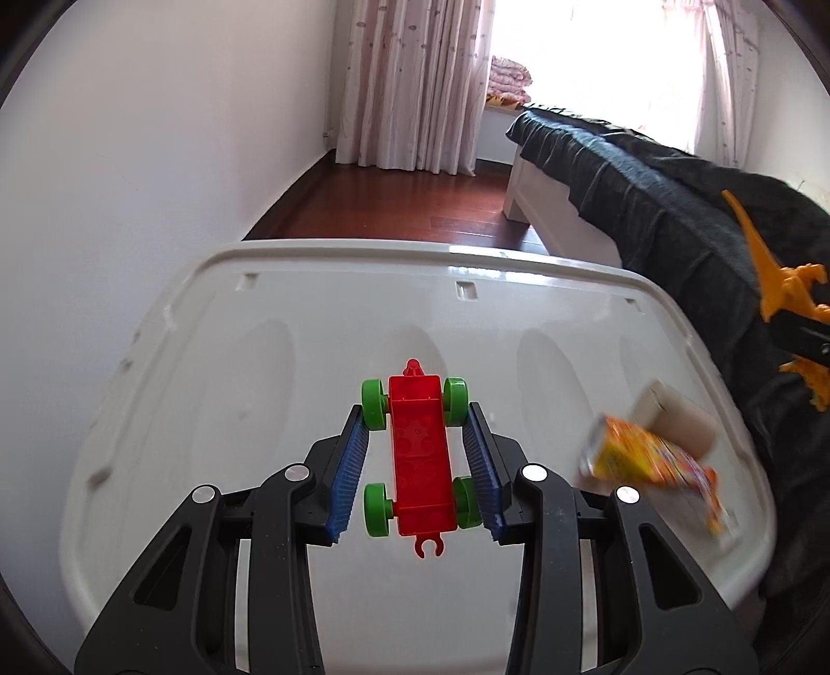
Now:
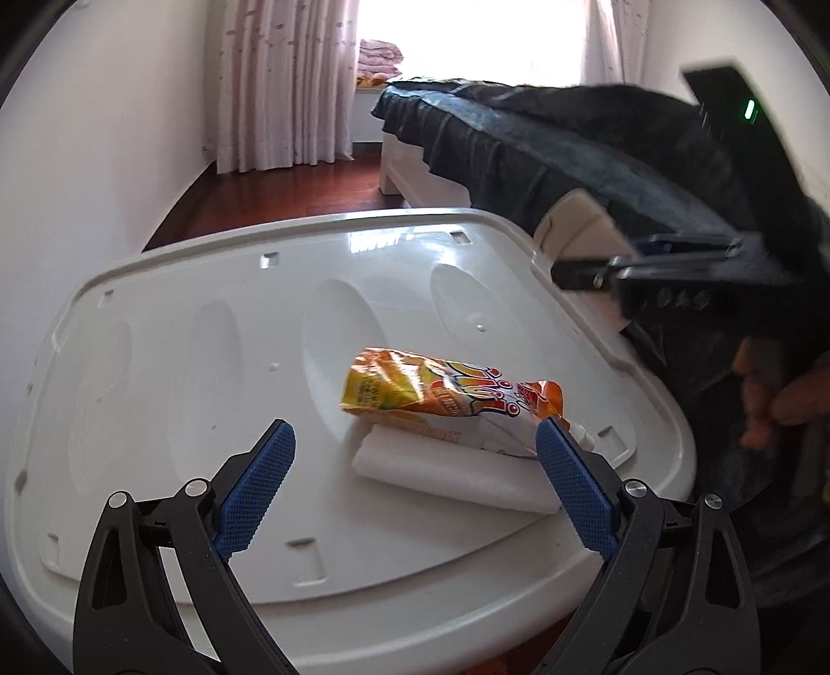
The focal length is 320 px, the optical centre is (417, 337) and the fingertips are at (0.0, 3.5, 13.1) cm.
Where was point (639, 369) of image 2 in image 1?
[755, 461]
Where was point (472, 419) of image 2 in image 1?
[678, 497]
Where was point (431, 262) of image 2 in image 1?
[618, 330]
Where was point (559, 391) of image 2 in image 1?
[715, 477]
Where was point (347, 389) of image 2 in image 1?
[599, 458]
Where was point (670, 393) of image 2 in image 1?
[769, 485]
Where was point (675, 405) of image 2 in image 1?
[771, 496]
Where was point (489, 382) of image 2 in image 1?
[690, 468]
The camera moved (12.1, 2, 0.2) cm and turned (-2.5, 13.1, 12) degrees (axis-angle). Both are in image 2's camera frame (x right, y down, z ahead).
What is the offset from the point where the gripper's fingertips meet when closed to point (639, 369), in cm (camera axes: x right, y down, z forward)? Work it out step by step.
Same point in image 1: (755, 461)
Lens distortion: too large to triangulate
Estimated depth ≈ 25.0 cm
Right of the camera ≈ 21.2 cm
Down from the camera ≈ 3.1 cm
Offset = (right, down, depth) − fingertips = (21.2, 3.1, 25.0) − (0.0, 3.5, 13.1) = (21.2, -0.4, 11.9) cm
Between the fingers? no
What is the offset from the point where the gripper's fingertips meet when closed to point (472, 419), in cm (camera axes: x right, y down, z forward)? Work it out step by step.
Same point in image 1: (678, 497)
Lens distortion: too large to triangulate
Estimated depth ≈ 17.9 cm
Right of the camera ≈ 3.2 cm
Down from the camera ≈ 4.7 cm
Offset = (right, down, depth) − fingertips = (3.2, 4.7, 17.9) − (0.0, 3.5, 13.1) = (3.2, 1.2, 4.8) cm
Between the fingers? no
